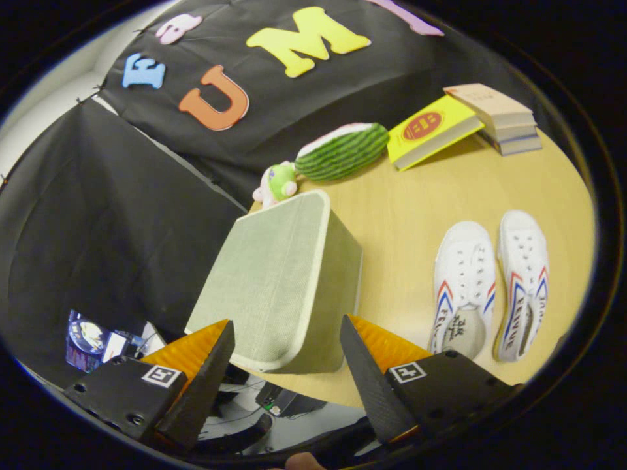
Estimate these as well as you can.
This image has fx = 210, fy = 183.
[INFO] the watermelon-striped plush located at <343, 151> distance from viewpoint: 49.0 cm
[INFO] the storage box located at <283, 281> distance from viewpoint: 22.6 cm
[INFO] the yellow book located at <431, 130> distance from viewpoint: 36.5 cm
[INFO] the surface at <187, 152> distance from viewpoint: 78.7 cm
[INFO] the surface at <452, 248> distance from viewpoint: 26.0 cm
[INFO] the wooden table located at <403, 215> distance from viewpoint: 39.7 cm
